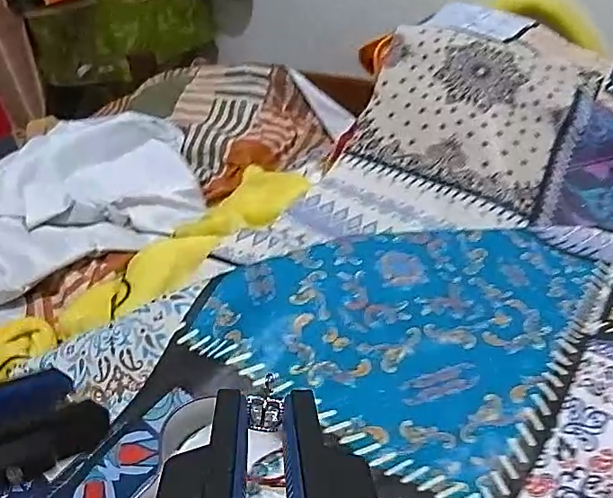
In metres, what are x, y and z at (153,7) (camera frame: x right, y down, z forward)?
(-0.424, -0.697, 1.445)

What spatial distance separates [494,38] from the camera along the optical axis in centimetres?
60.5

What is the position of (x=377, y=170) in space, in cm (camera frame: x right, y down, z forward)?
(7.7, -8.4, 58.9)

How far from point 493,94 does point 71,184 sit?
586 millimetres

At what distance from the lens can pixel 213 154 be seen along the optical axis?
37.18 inches

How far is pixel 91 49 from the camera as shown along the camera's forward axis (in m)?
1.436

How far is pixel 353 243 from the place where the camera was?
1.248 ft

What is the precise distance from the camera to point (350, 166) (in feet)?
1.983

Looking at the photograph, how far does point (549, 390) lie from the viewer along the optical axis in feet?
0.920

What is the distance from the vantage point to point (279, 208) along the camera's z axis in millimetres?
574

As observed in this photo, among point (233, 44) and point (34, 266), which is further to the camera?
point (233, 44)

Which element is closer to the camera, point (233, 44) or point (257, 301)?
point (257, 301)

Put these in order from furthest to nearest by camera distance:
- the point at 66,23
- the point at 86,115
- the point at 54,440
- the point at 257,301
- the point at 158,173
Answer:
1. the point at 86,115
2. the point at 66,23
3. the point at 158,173
4. the point at 257,301
5. the point at 54,440

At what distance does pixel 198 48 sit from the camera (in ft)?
5.544

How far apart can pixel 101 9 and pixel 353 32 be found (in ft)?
2.357

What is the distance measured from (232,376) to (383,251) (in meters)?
0.137

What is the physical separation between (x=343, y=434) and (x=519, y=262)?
0.206 meters

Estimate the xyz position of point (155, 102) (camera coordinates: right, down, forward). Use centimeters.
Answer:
(-30.5, -30.5, 108.8)

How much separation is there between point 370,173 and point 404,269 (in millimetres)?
245

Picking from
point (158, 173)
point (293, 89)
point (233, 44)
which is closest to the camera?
point (158, 173)

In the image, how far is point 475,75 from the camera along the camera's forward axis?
572mm

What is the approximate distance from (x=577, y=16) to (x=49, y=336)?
4.384 ft
